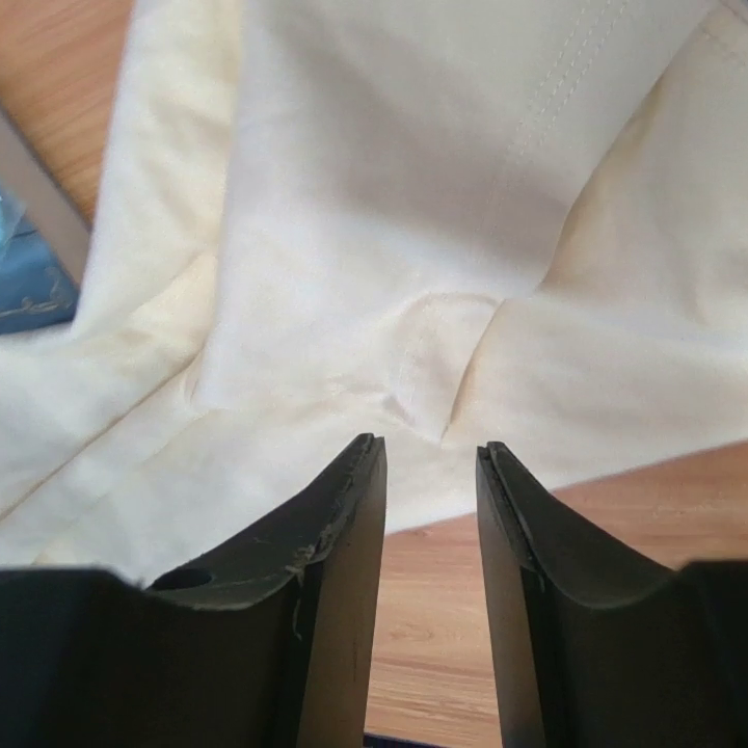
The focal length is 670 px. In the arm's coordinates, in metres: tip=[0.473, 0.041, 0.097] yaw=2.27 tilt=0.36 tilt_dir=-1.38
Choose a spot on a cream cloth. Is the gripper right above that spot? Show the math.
Cream cloth: at (580, 258)
Going straight down, the gripper lands at: (506, 276)
Gap right in the picture: about 0.020 m
Gap up in the picture: about 0.004 m
Picture right, in the arm's axes = (cos(yaw), sin(yaw)) = (cos(2.27), sin(2.27)) = (-0.644, 0.765)
Picture up, in the arm's axes = (-sin(yaw), cos(yaw)) = (-0.765, -0.644)
Move = gap right * picture right + gap up * picture up = 0.020 * (-0.644, 0.765) + 0.004 * (-0.765, -0.644) = (-0.016, 0.013) m
Target = tip + move = (0.473, 0.041) + (-0.016, 0.013) = (0.457, 0.054) m
Length of the move = sqrt((-0.016)^2 + 0.013^2) = 0.021 m
Lined up (within 0.02 m)? 0.021 >= 0.02, so no
